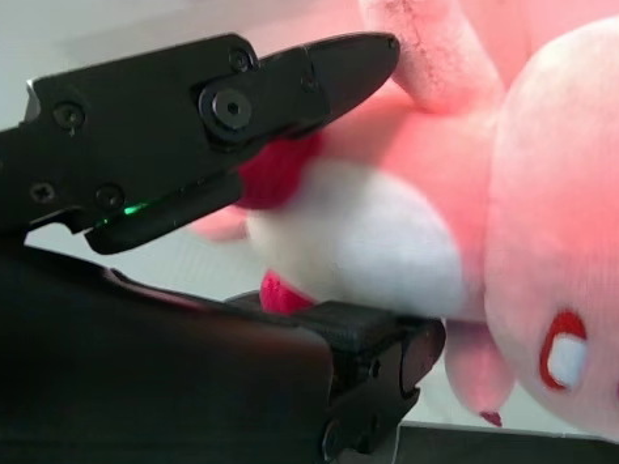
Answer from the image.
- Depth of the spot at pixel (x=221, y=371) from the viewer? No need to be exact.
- The depth is 7 cm.
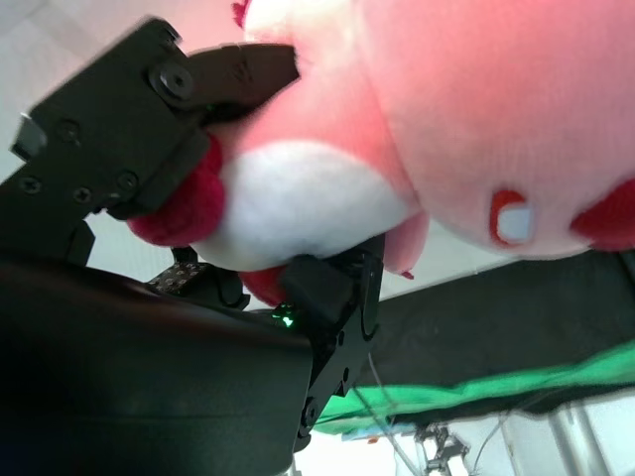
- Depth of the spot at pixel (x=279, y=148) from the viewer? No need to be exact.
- The depth is 8 cm.
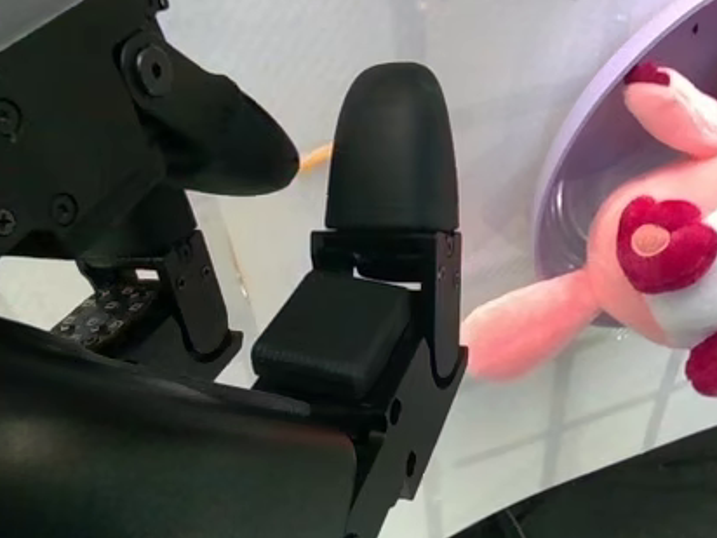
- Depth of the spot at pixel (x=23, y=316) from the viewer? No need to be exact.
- The depth is 27 cm.
